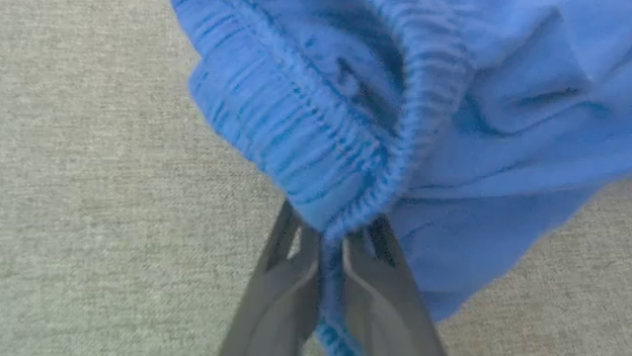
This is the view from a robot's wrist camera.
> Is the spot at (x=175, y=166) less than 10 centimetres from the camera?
No.
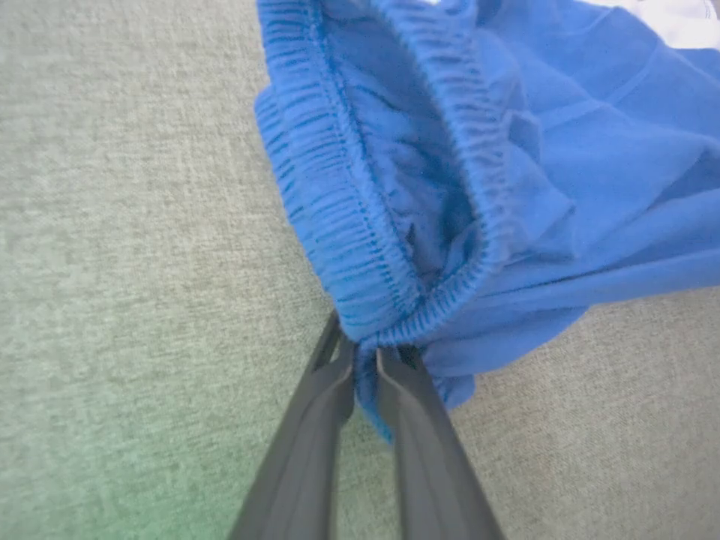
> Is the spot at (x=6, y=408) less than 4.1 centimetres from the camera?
No.
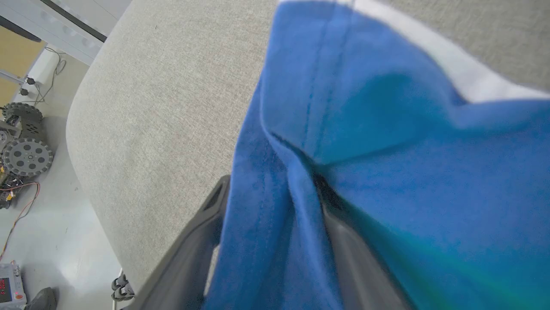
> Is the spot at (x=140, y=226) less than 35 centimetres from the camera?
Yes.
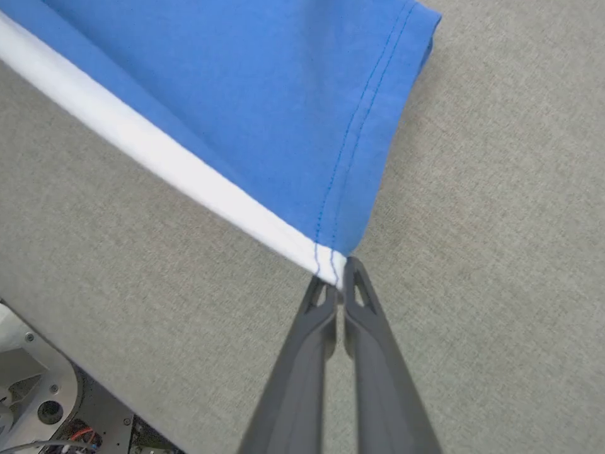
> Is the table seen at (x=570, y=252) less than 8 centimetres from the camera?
No.
